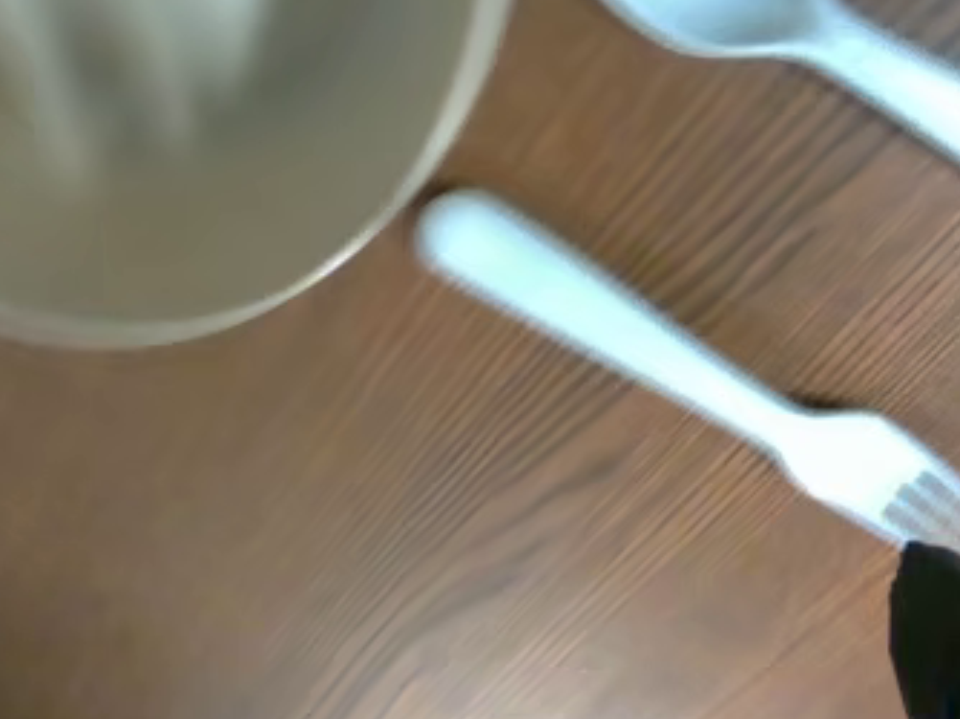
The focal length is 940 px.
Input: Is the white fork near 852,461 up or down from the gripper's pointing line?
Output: It's down.
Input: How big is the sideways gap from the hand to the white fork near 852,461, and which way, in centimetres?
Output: Just about 11.3 centimetres to the right.
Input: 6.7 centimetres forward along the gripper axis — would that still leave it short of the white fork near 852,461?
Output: yes
